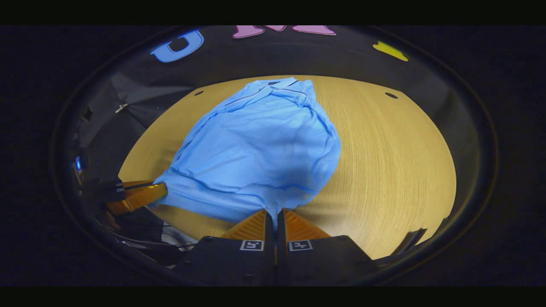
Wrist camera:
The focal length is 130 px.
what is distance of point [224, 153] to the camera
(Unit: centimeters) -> 22.5
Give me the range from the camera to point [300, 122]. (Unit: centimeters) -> 25.1
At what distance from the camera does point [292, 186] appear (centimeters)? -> 17.9
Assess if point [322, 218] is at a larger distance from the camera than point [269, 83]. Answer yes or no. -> No
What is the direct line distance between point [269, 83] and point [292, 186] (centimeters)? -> 44.0
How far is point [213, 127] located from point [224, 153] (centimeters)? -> 10.9
